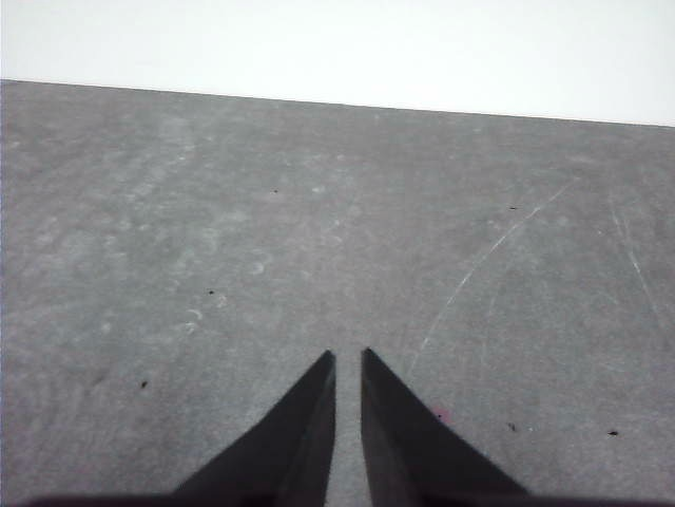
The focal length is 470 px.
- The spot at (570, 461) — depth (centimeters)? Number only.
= 23.6
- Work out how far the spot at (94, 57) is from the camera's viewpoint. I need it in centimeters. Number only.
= 67.5
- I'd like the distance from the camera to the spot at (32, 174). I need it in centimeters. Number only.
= 45.9
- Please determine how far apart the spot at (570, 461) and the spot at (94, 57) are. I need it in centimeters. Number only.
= 74.4
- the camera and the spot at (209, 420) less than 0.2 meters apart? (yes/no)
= No
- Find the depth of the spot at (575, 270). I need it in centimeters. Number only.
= 37.4
